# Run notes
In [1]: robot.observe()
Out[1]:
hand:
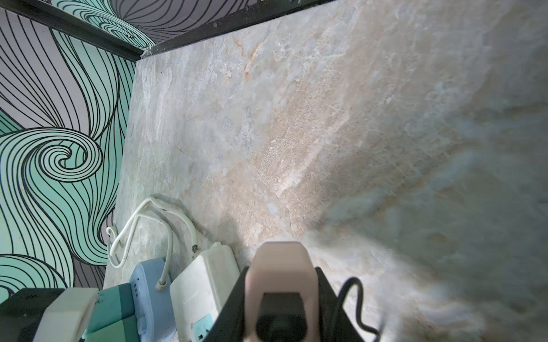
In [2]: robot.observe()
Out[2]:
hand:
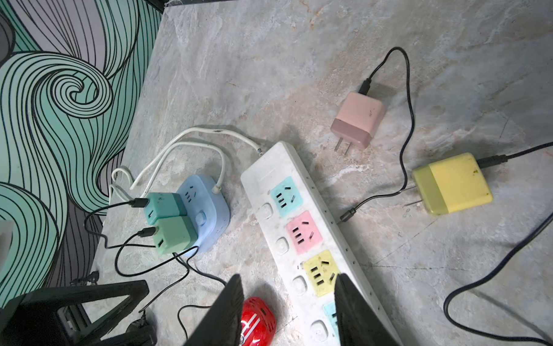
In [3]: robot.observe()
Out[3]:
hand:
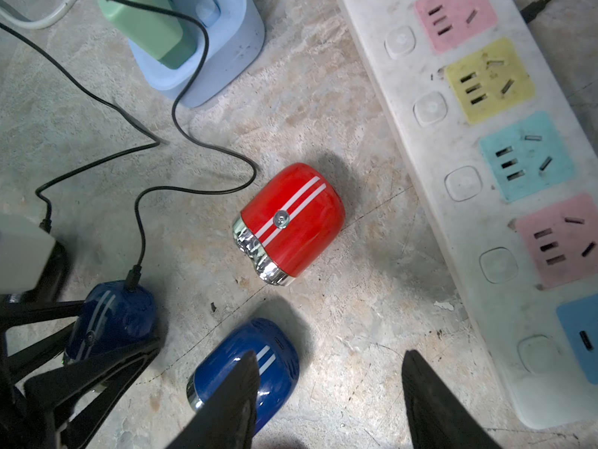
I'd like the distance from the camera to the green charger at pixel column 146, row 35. Depth: 16.3 centimeters.
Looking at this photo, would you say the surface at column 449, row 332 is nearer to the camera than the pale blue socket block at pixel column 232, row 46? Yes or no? yes
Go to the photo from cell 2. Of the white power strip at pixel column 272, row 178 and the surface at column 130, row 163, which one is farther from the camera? The surface at column 130, row 163 is the farther one.
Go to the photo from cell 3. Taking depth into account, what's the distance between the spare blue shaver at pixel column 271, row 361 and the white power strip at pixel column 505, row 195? About 15.9 centimeters, straight-line.
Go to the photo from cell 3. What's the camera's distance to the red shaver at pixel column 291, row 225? The depth is 15.4 centimeters.
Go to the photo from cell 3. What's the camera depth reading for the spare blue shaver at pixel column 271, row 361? I'd say 16.0 centimeters.
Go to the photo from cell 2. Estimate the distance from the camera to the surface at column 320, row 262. It's roughly 21.2 centimeters from the lens.
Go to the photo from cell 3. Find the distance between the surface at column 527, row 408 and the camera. 11.0 centimeters from the camera.
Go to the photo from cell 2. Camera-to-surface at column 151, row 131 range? I'd say 45.9 centimeters.
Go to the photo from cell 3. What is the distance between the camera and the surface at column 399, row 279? 15.9 centimeters, roughly.
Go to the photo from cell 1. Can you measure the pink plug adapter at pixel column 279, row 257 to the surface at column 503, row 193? Around 10.0 centimeters, point to point.
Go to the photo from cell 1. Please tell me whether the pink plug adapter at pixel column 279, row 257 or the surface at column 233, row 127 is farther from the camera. My answer is the surface at column 233, row 127.
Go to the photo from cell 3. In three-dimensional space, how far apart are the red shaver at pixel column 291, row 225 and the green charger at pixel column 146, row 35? I get 14.0 centimeters.
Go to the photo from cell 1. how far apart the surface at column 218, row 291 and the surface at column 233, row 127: My estimate is 13.9 centimeters.
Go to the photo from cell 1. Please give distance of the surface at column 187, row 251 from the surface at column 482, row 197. Somewhere around 25.8 centimeters.
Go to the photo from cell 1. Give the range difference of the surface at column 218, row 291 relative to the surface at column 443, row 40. 5.2 centimeters farther.
